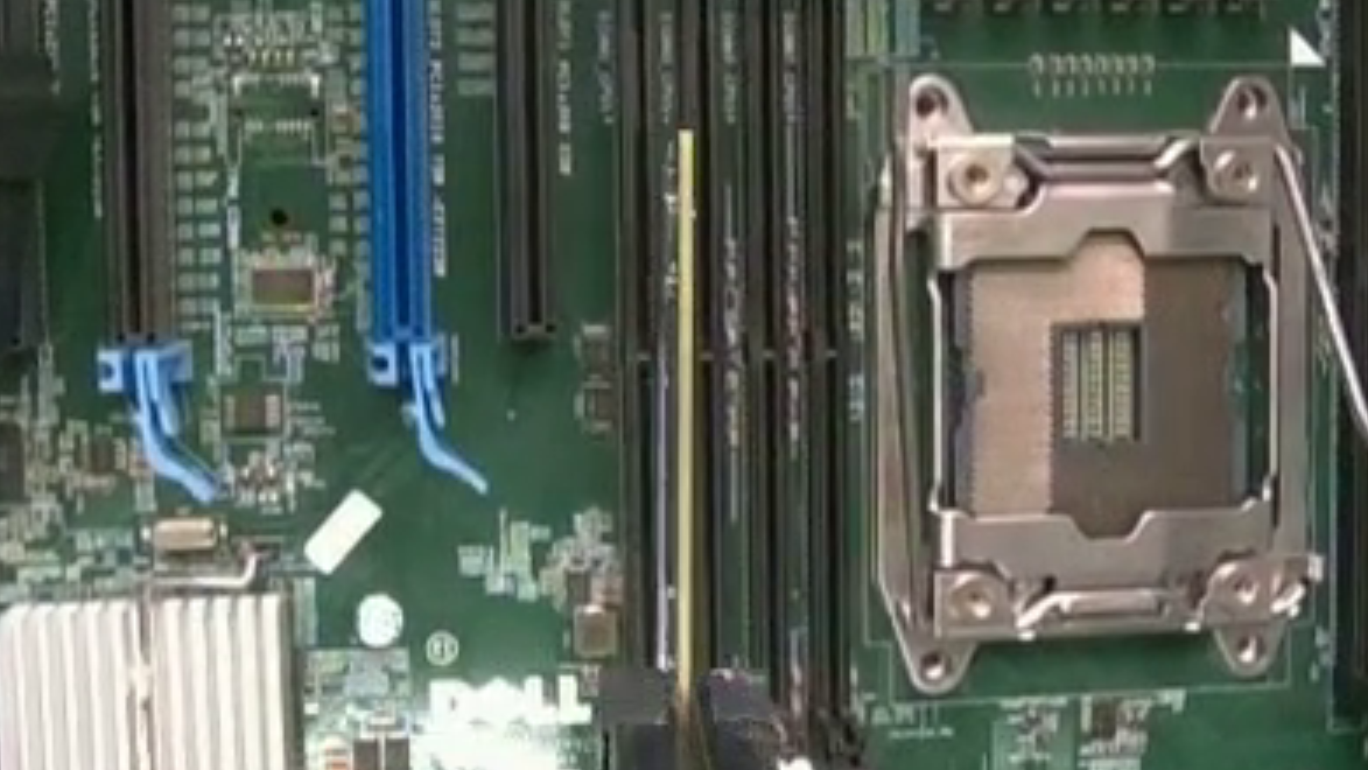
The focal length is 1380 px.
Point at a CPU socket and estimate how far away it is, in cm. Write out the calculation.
Position in the image: (1086, 295)
Edge pixels: (1091, 138), (1091, 635)
Span in pixels = 635 - 138 = 497 px
Real span: about 8.3 cm
Depth = focal length * real span / span in pixels = 1380 * 8.3 / 497 = 23.0 cm
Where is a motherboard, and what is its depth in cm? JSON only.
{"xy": [767, 134], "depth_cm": 22.5}
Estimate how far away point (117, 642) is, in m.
0.214
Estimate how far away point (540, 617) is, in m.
0.227
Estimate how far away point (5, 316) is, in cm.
20.3
